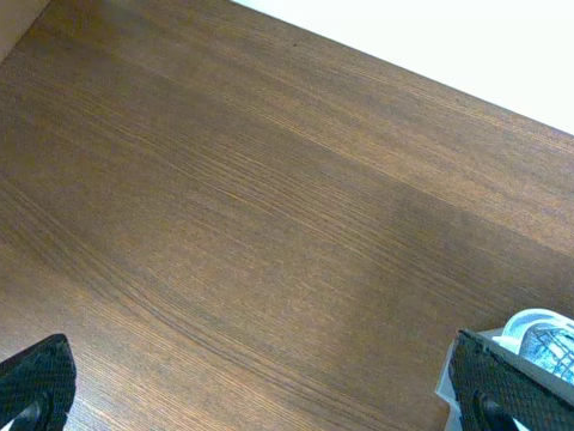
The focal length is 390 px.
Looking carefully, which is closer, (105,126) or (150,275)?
(150,275)

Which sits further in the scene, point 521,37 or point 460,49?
point 460,49

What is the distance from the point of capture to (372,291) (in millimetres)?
429

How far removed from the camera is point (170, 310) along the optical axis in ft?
1.38

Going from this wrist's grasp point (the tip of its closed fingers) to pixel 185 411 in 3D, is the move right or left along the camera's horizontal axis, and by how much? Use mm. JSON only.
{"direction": "left", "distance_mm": 98}

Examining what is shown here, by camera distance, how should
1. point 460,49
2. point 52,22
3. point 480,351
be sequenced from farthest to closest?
point 52,22 → point 460,49 → point 480,351

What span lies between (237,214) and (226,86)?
17.4 centimetres

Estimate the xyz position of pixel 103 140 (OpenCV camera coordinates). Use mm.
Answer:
(-232, -94, 476)

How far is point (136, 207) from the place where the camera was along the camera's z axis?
0.45 metres

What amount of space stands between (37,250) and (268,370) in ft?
0.98

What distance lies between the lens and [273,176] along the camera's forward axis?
46.5cm

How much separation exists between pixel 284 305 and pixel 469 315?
198 mm

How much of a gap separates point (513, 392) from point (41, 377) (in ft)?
0.31

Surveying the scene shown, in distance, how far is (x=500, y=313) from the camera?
0.43 meters

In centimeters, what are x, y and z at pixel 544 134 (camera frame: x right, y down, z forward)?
(31.2, -9.8, 48.6)

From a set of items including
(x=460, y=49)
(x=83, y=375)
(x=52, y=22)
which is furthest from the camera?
(x=52, y=22)

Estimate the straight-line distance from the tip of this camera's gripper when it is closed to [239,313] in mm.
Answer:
336

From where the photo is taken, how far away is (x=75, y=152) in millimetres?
470

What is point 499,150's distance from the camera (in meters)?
0.48

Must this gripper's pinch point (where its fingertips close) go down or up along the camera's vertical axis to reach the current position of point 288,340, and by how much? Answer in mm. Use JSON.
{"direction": "down", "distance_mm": 99}

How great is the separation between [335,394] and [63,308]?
30.9 cm

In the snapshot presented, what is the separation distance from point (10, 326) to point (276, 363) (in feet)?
0.98

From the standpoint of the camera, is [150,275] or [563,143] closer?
[150,275]

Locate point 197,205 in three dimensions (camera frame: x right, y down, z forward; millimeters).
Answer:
(-106, -12, 454)

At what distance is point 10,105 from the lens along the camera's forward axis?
48.8 cm

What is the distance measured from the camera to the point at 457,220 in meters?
0.45

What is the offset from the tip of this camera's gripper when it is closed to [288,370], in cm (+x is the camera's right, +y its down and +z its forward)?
(0.8, 12.8, 31.0)
